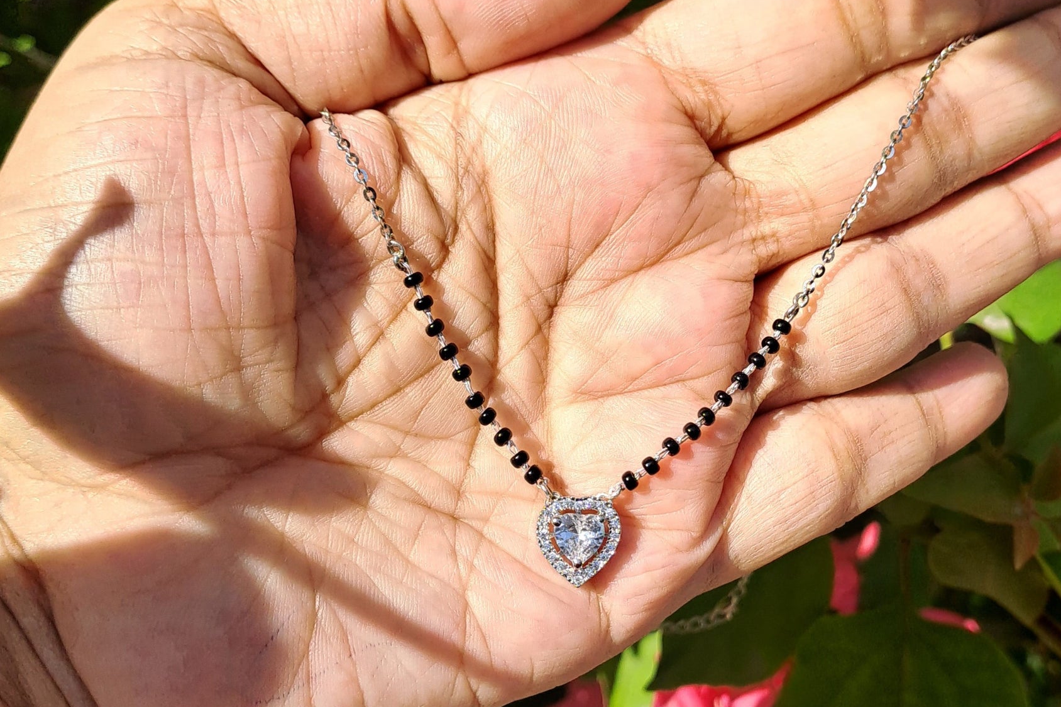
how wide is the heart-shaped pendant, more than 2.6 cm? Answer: no
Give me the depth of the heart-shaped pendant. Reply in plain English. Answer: Approximately 23.9 cm.
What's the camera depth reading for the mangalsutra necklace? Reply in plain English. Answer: Close to 24.2 cm.
